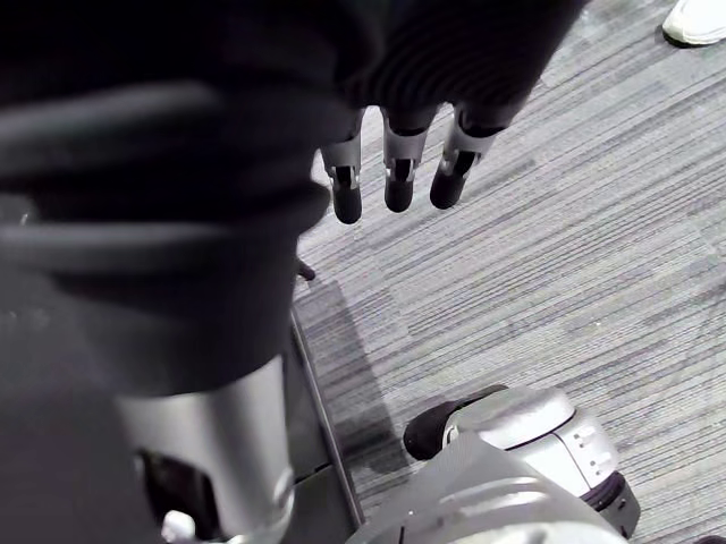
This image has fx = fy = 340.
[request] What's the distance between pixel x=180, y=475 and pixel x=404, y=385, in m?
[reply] 0.556 m
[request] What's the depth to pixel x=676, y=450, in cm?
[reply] 46.9 cm
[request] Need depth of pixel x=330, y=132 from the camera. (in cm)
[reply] 6.4 cm
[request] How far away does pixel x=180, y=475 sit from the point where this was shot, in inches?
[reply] 2.5 in
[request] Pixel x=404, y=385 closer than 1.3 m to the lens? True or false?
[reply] true
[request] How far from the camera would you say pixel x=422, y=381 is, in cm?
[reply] 58.8 cm
